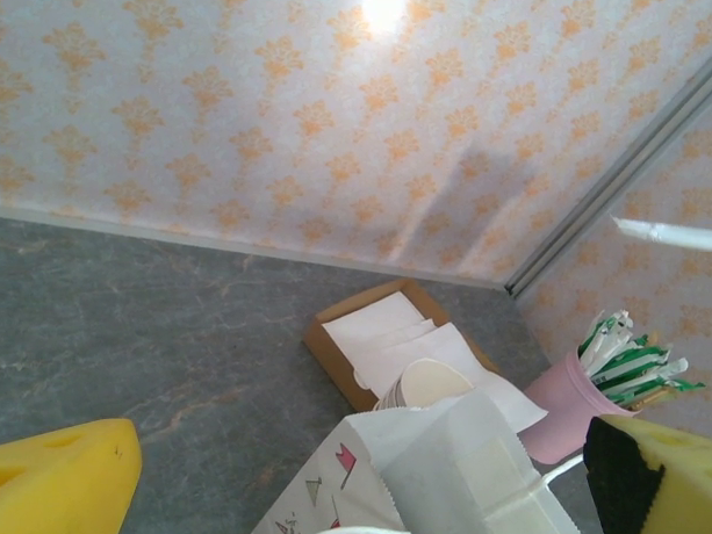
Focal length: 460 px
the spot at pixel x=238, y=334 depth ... 23 in
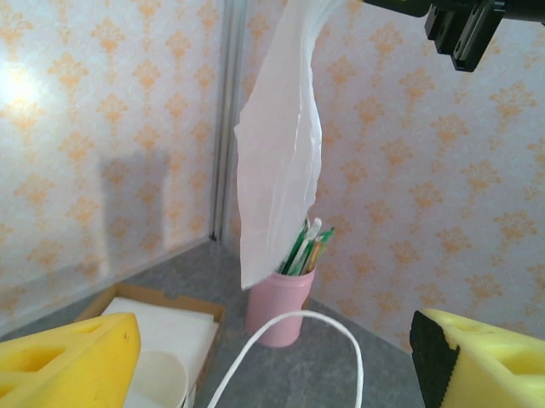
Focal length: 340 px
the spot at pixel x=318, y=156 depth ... 7 in
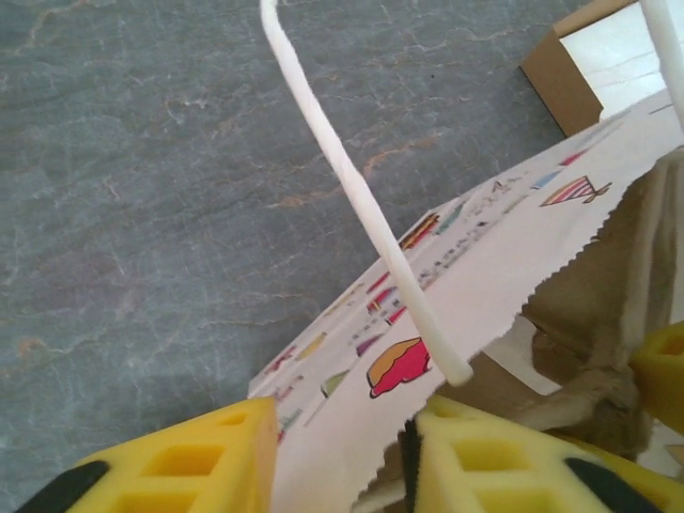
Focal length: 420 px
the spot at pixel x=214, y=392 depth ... 13 in
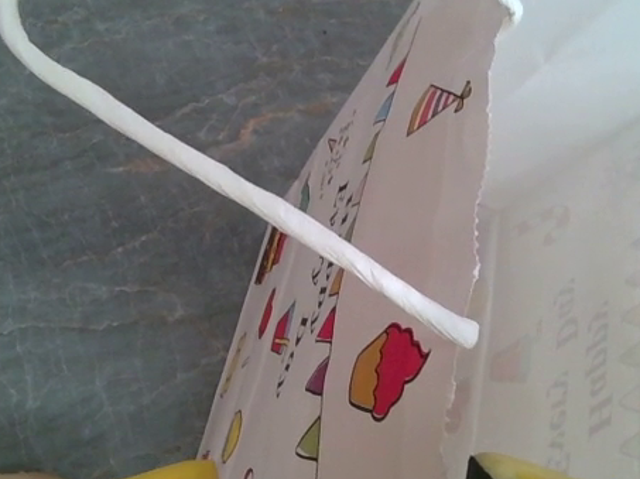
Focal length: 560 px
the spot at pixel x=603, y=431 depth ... 8 in
